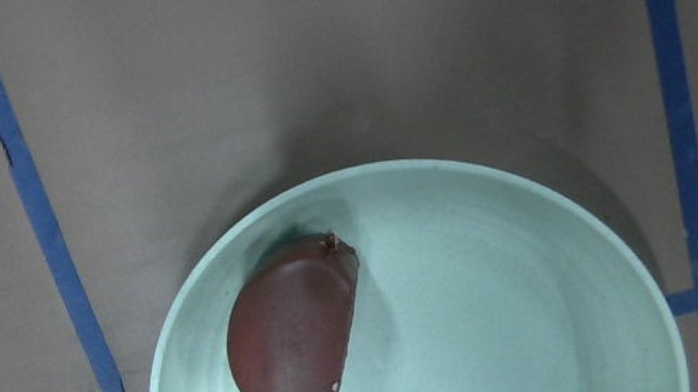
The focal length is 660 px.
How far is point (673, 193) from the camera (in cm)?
24.8
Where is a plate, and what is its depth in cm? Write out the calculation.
Pixel: (514, 338)
Opposite edges: (156, 352), (681, 352)
Size in pixels = 681 - 156 = 525 px
Actual size ≈ 18.8 cm
Distance = focal length · actual size / size in pixels = 660 · 18.8 / 525 = 23.6 cm
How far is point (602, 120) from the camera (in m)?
0.241
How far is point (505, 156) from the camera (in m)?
0.245
